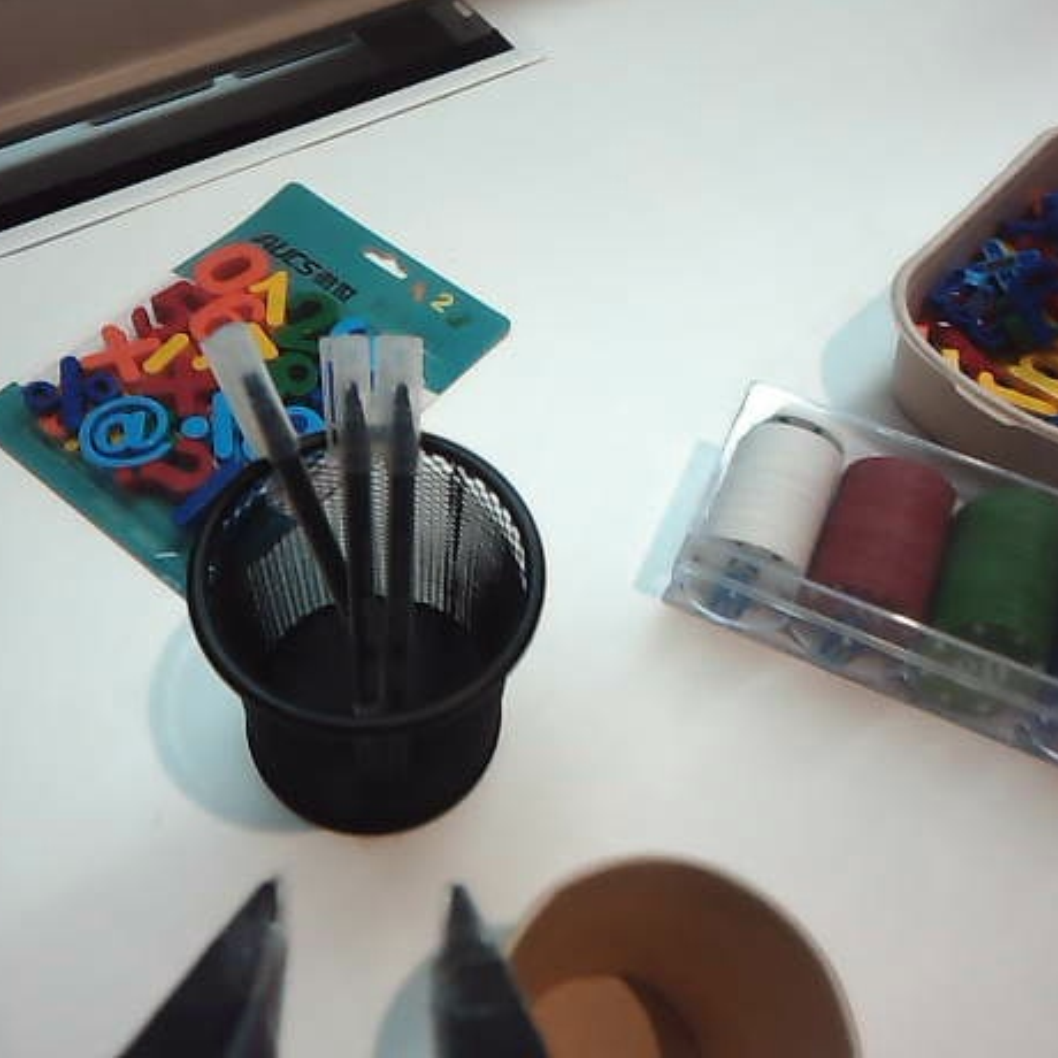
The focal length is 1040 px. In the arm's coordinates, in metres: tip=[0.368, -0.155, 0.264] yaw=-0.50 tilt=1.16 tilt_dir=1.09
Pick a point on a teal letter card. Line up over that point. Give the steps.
Teal letter card: pixel (171, 394)
Where the gripper would land: below the image
Error right in the image ≈ -0.112 m
Error up in the image ≈ 0.247 m
Image right, in the arm's axes = (cos(yaw), sin(yaw)) = (cos(-0.50), sin(-0.50)) = (0.878, -0.479)
Image up, in the arm's axes = (-sin(yaw), cos(yaw)) = (0.479, 0.878)
Move = error right × image right + error up × image up = -0.112 × (0.878, -0.479) + 0.247 × (0.479, 0.878) = (0.020, 0.271) m
New position = tip + move = (0.368, -0.155) + (0.020, 0.271) = (0.388, 0.116) m
Distance to move = √(0.020² + 0.271²) = 0.272 m
Lined up before moving (within 0.02 m)? 0.272 ≥ 0.02, so no
